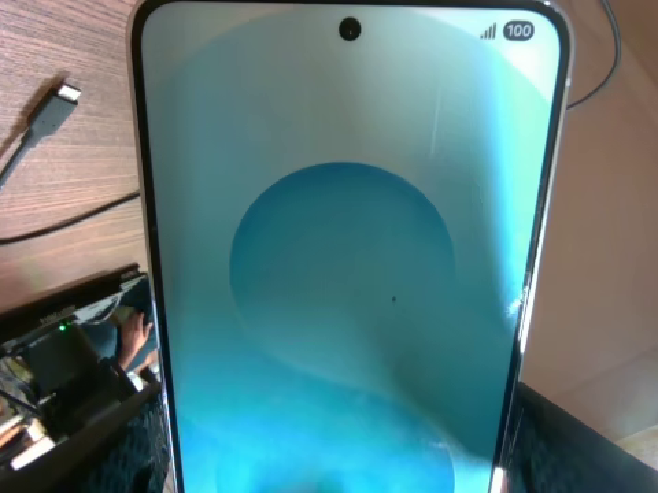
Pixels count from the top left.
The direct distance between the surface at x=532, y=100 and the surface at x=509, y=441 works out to 66mm.
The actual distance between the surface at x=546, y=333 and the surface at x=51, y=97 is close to 862mm.
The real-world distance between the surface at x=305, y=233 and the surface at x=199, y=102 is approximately 29mm.
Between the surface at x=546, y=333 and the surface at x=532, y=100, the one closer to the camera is the surface at x=532, y=100.
